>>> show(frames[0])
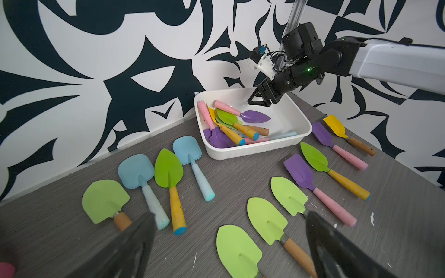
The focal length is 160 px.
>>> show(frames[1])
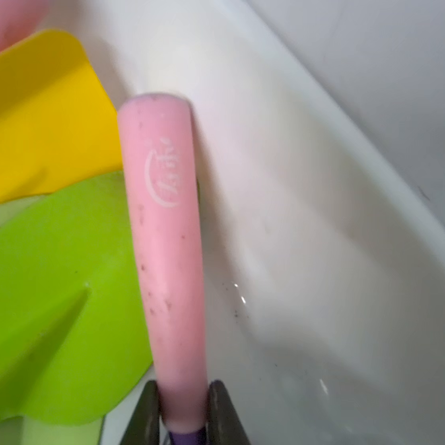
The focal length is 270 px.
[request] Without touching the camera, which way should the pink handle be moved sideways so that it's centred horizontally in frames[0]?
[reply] left
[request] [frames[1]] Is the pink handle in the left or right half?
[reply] left
